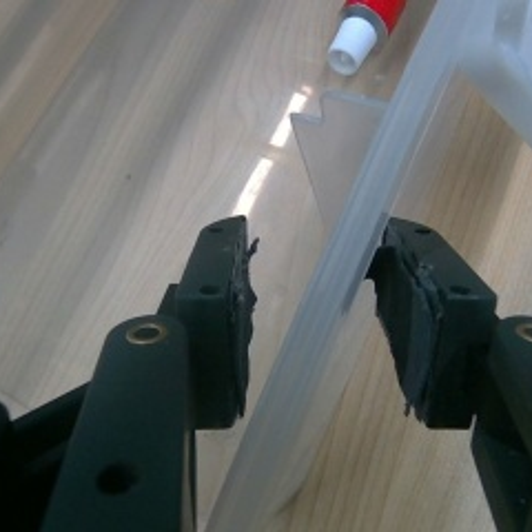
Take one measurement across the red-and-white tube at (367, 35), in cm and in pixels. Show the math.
True size ≈ 1.8 cm
Edge pixels: (341, 24), (382, 41)
Size in the image = √((382 - 341)² + (41 - 24)²) = 44 px
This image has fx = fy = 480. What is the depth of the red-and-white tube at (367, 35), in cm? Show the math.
Depth = focal length · true size / size in the image = 480 · 1.8 / 44 = 19.6 cm
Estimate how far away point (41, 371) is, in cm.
18.0
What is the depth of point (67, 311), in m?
0.186
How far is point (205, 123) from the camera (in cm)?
20.2
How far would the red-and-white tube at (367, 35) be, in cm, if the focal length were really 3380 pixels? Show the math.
Depth = focal length · true size / size in the image = 3380 · 1.8 / 44 = 138.3 cm
